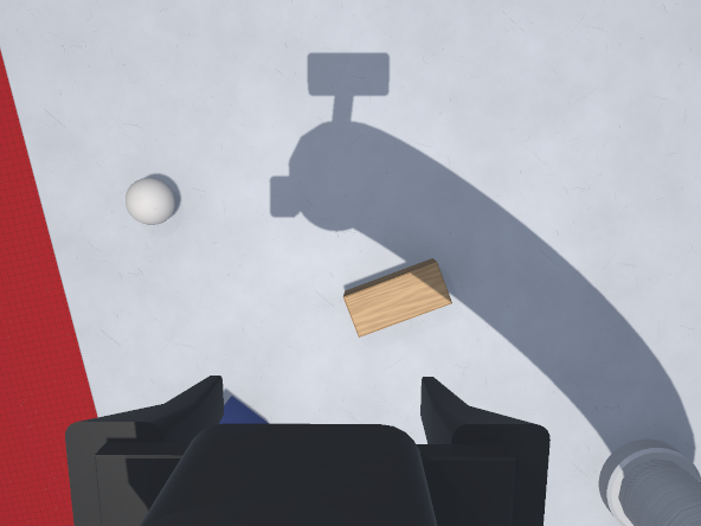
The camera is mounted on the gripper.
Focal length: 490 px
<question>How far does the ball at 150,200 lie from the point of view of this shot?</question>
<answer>42.6 cm.</answer>
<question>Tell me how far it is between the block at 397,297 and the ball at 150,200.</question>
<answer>23.1 cm.</answer>
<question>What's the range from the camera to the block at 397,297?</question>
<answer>43.5 cm.</answer>
